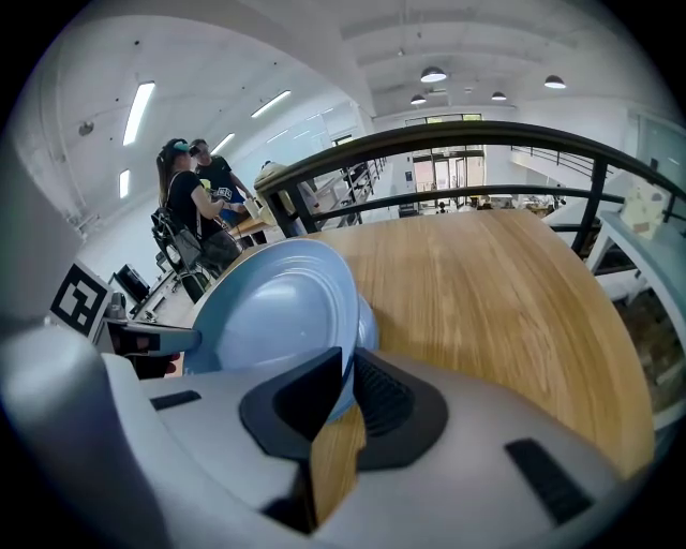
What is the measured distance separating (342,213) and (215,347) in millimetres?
614

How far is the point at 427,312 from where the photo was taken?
22.9 cm

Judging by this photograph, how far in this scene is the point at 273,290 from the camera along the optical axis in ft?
0.623

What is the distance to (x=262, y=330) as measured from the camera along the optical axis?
16.4cm

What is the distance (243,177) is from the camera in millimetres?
4411

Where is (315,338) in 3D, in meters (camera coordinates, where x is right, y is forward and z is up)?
(-0.031, 0.143, -0.065)

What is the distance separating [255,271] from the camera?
0.208 m

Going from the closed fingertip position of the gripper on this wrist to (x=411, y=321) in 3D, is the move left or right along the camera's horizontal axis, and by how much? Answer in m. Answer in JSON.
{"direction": "right", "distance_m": 0.101}

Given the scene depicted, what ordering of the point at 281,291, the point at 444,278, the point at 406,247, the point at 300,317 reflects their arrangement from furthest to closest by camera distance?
1. the point at 406,247
2. the point at 444,278
3. the point at 281,291
4. the point at 300,317

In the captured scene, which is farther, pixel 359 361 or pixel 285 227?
pixel 285 227

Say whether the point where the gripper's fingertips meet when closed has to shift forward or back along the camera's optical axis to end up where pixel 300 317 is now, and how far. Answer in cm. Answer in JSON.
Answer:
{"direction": "forward", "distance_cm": 5.1}

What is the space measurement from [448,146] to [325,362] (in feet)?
2.019

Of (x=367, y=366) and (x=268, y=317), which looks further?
(x=268, y=317)

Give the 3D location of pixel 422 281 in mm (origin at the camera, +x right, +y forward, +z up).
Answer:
(134, 276, -23)

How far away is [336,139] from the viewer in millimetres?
3728

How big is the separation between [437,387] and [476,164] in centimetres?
596.3

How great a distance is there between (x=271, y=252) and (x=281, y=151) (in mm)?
5373

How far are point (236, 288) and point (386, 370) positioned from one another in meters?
0.225

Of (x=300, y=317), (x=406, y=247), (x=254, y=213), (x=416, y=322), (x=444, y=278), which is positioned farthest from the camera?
(x=254, y=213)

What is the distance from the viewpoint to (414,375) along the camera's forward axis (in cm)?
6.6

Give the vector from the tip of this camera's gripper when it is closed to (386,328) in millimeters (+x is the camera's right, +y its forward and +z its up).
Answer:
(64, 125, -38)

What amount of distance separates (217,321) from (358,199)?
204.4 cm

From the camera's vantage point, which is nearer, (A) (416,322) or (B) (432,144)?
(A) (416,322)

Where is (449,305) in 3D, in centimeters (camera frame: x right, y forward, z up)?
(15.7, 22.4, -5.6)

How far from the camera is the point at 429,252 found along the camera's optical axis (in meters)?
0.326

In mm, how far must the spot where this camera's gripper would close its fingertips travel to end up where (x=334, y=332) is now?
30

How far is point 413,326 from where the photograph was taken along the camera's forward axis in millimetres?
220
